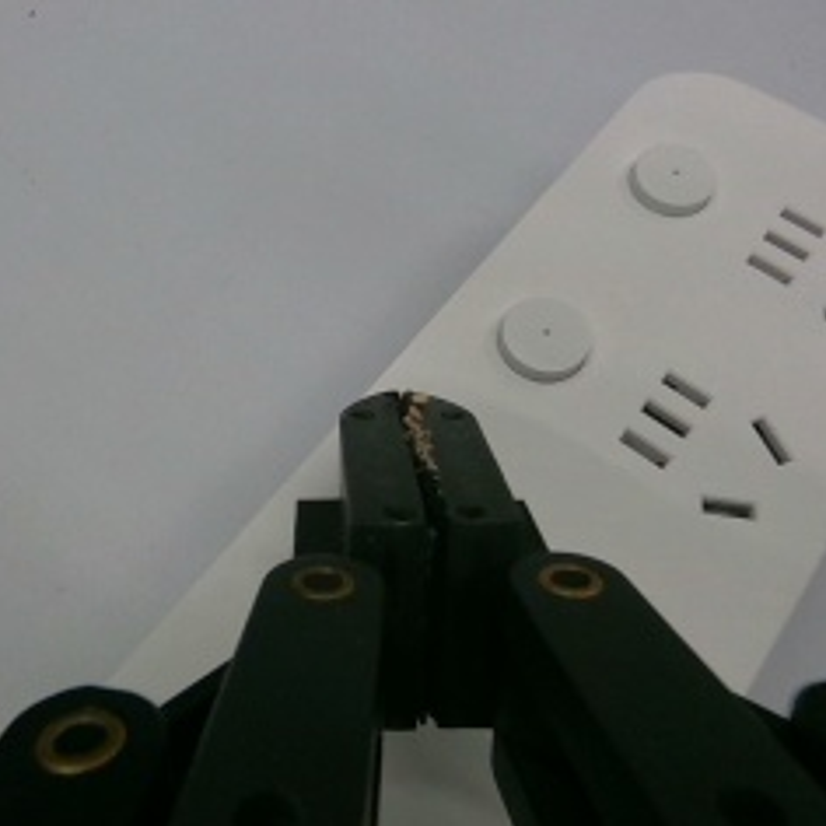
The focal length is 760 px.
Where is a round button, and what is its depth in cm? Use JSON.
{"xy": [670, 176], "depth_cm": 13.7}
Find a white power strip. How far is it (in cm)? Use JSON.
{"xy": [680, 344], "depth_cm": 12.4}
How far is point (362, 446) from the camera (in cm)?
8.9
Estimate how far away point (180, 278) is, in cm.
16.7
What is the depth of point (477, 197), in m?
0.18
